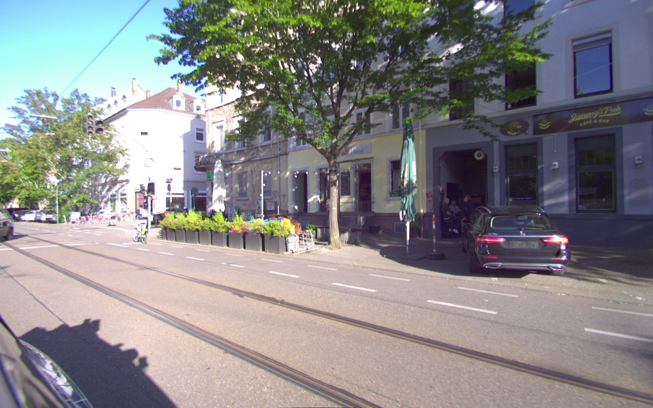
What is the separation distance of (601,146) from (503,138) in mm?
3315

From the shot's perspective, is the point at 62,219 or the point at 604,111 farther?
the point at 62,219

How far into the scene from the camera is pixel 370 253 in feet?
34.9

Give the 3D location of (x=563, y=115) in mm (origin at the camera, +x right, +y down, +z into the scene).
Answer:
(8169, -2873, 11478)

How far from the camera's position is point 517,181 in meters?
13.9

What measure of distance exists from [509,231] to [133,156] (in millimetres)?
39368

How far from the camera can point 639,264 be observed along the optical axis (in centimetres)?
758

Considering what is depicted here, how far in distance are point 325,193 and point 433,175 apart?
21.5 ft

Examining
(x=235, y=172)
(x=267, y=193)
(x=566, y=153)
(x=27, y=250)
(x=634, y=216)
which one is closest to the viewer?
(x=634, y=216)

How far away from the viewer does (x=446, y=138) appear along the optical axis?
1413 cm

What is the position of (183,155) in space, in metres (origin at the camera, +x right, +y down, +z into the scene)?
(-15.86, -5.35, 39.09)

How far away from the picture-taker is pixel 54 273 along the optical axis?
25.6 feet

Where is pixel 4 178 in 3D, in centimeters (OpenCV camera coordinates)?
(-4401, -332, 4716)

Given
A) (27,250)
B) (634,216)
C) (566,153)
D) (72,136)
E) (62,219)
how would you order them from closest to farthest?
(634,216) → (566,153) → (27,250) → (72,136) → (62,219)

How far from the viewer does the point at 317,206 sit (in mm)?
18960

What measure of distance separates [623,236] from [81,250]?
1823 centimetres

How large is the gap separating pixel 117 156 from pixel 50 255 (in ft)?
90.9

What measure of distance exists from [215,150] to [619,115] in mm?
23019

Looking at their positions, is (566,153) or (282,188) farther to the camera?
(282,188)

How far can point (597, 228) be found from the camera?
35.9 ft

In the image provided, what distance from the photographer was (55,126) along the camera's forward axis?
3458cm

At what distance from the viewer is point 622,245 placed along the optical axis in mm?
10359

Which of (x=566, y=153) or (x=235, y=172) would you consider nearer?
(x=566, y=153)
